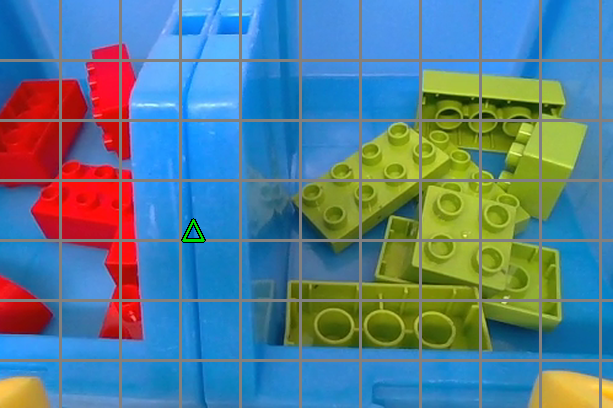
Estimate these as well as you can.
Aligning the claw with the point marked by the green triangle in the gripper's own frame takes 0.019 m left and 0.028 m up.
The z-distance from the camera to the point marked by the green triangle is 0.095 m.
